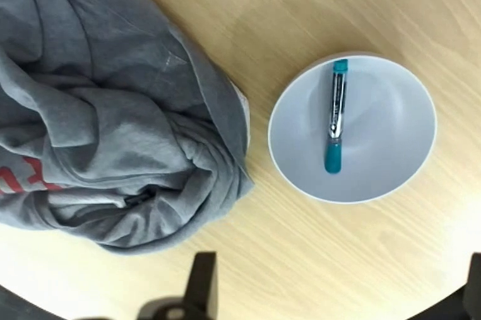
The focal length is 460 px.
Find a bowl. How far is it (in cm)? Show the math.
Location: (391, 120)
Edges: (298, 75), (405, 182)
Span in the image = sqrt((405 - 298)^2 + (182 - 75)^2) = 151 px
Actual span ≈ 16.6 cm
Distance = focal length * actual span / span in the image = 460 * 16.6 / 151 = 50.6 cm
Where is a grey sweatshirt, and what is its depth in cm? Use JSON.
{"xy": [57, 112], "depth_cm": 43.8}
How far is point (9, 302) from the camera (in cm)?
199.2
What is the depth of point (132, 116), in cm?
47.7
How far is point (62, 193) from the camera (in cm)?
56.4
